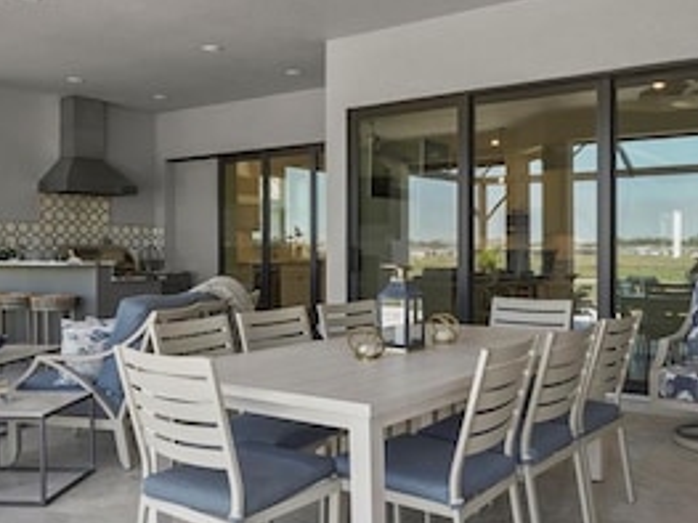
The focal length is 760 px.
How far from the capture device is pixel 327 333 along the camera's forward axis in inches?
156

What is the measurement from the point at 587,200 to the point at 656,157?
535 mm

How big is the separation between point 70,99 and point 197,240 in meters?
2.28

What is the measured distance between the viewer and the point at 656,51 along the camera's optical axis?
4.90 m

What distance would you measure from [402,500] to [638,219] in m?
3.54

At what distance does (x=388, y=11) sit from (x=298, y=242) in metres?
4.00

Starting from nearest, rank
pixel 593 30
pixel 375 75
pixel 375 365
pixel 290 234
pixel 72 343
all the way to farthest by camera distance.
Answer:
pixel 375 365, pixel 72 343, pixel 593 30, pixel 375 75, pixel 290 234

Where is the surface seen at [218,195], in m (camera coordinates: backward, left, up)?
(-9.68, 1.65, 0.84)

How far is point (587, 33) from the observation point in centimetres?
519

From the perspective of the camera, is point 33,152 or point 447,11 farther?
point 33,152

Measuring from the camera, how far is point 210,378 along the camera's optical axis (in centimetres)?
205

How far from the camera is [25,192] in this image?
8.69 meters

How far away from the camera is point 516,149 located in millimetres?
5806

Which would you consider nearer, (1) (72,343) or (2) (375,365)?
(2) (375,365)

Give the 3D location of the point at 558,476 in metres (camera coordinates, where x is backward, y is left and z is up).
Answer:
(-3.81, -1.06, -1.08)

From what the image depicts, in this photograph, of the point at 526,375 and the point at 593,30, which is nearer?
the point at 526,375

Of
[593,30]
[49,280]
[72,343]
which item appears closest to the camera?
[72,343]

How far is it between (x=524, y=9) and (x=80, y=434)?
4.19 meters

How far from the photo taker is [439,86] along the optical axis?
5966mm

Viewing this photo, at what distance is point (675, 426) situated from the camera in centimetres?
470

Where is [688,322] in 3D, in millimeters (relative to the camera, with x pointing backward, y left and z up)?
(-4563, -2056, -369)

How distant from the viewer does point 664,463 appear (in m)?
3.95

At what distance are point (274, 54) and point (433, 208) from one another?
2130 millimetres
